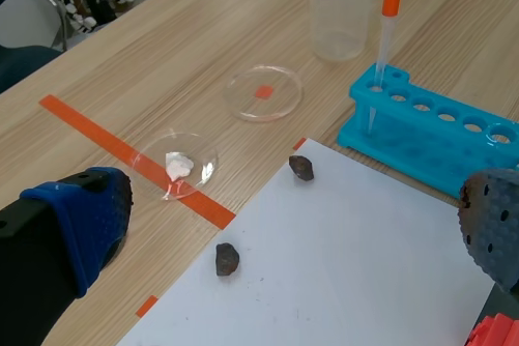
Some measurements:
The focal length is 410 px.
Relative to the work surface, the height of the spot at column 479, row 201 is 22.9 cm.
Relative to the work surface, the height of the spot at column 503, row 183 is 23.9 cm.
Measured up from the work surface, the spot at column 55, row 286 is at 24.2 cm.
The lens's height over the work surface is 31.7 cm.
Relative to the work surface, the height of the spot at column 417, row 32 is 0.0 cm.
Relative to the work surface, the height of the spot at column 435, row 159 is 1.6 cm.
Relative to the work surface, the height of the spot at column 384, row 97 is 7.3 cm.
